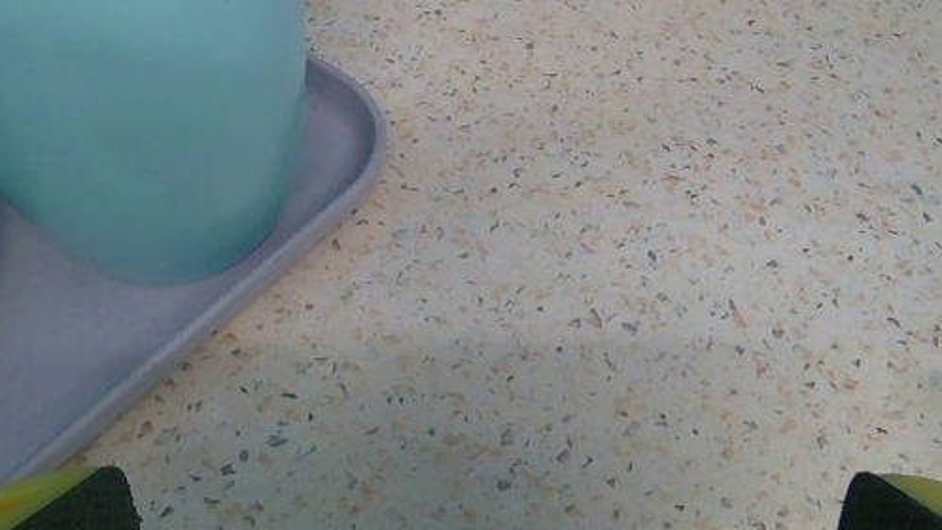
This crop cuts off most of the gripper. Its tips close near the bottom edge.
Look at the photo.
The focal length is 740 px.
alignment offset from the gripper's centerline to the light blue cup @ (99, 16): 6 cm left and 5 cm up.
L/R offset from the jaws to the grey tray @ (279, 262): 5 cm left.
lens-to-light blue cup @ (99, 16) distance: 12 cm.
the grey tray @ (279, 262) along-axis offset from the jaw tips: 9 cm.
